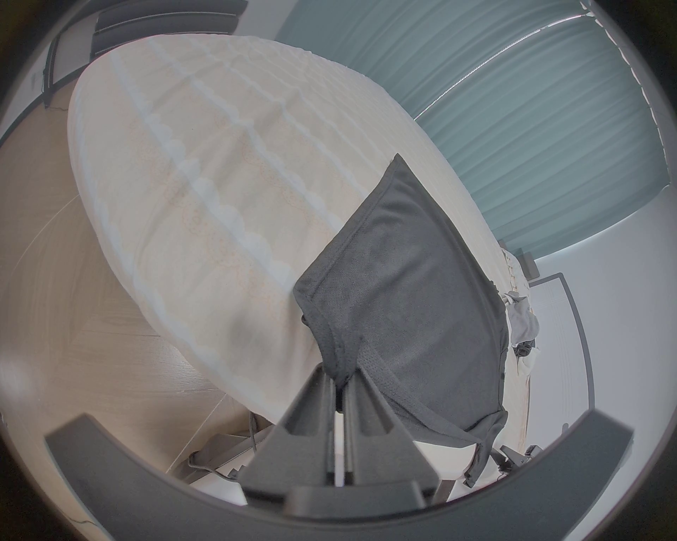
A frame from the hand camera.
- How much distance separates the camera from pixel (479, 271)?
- Approx. 37 cm
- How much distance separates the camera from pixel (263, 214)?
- Approx. 13 cm
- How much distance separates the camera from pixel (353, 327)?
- Approx. 14 cm
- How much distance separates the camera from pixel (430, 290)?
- Approx. 23 cm
